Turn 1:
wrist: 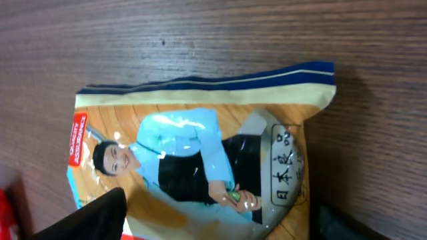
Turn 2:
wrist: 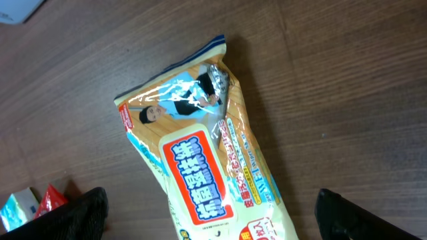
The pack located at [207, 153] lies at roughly 19.7 centimetres from the camera.
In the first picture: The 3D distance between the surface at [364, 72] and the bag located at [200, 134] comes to 6.8 centimetres.
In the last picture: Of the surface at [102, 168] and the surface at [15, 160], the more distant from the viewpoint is the surface at [15, 160].
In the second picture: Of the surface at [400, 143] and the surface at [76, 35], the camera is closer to the surface at [400, 143].
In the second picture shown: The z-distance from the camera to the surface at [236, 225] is 20.0 centimetres.
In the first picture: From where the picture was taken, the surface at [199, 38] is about 11.5 centimetres away.
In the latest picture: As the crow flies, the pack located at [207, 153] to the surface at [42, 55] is 28.6 centimetres.
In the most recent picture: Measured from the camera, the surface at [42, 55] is 30.4 centimetres away.
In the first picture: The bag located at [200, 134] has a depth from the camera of 7.6 centimetres.
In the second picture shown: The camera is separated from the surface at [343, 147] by 18.0 centimetres.
